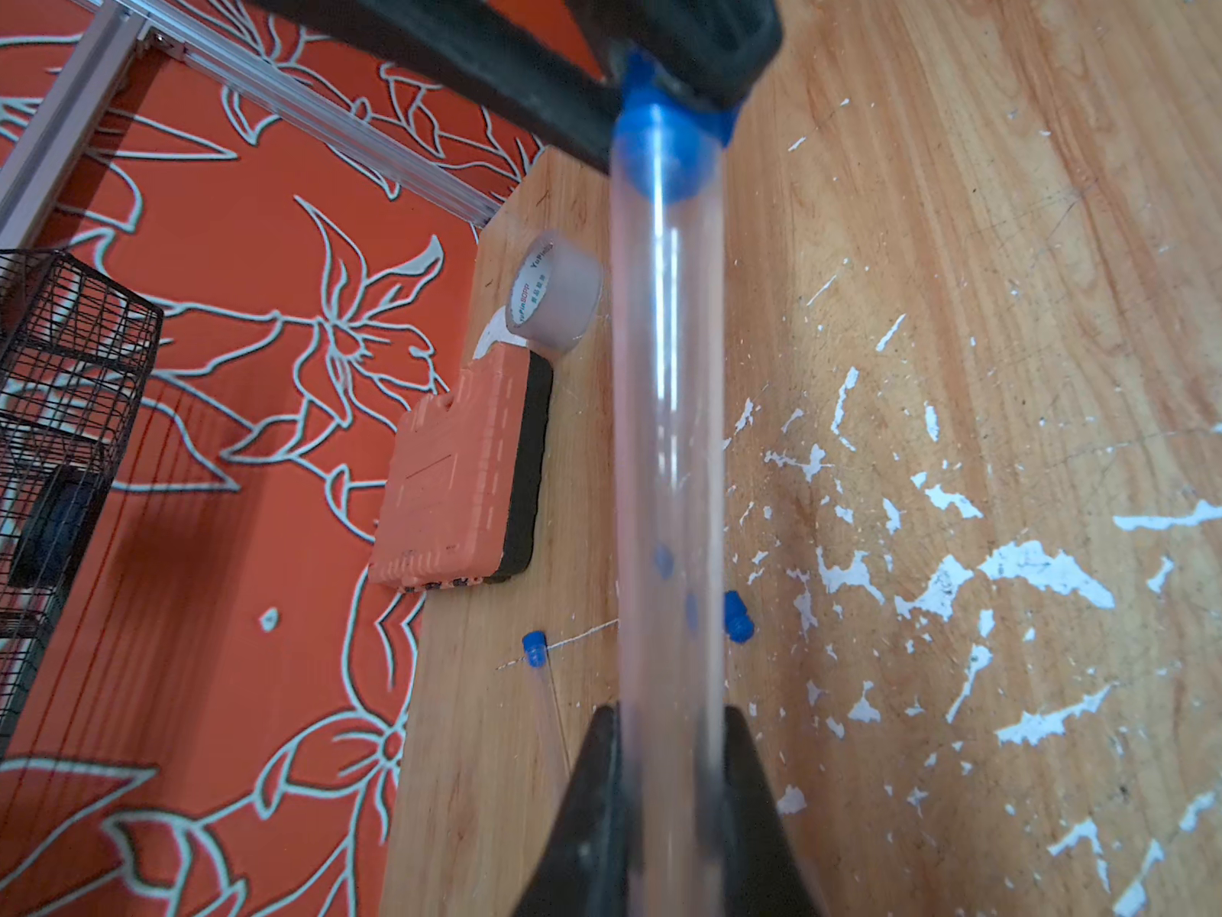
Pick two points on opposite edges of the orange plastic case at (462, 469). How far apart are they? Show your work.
Physical size ~ 18.9 cm
Edge pixels: (447, 585), (477, 360)
Size in the image = sqrt((477 - 447)**2 + (585 - 360)**2) = 227 px
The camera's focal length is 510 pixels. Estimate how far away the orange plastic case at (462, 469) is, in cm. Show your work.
Distance = focal length * physical size / size in the image = 510 * 18.9 / 227 = 42.5 cm
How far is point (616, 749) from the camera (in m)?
0.075
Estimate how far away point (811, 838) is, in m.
0.212
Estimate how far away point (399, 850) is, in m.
0.477
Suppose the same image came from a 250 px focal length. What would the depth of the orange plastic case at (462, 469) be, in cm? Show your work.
Distance = focal length * physical size / size in the image = 250 * 18.9 / 227 = 20.8 cm
